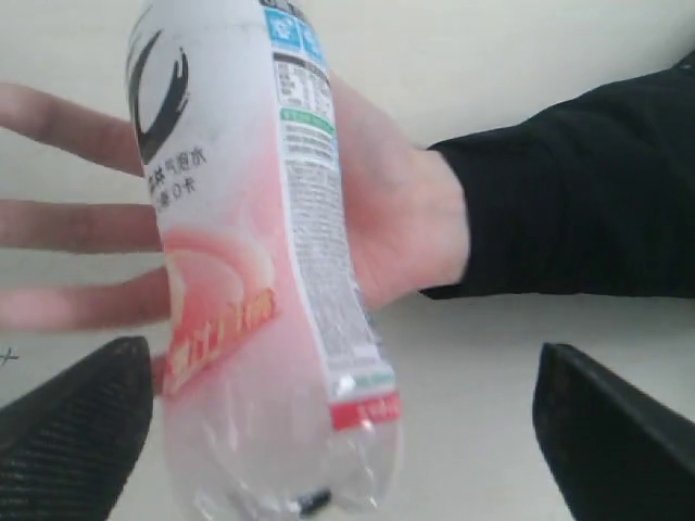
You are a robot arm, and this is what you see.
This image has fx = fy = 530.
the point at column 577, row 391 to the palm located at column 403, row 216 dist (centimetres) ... 9.2
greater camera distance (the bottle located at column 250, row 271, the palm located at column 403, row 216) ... palm
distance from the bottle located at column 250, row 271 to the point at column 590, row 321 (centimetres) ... 31.4
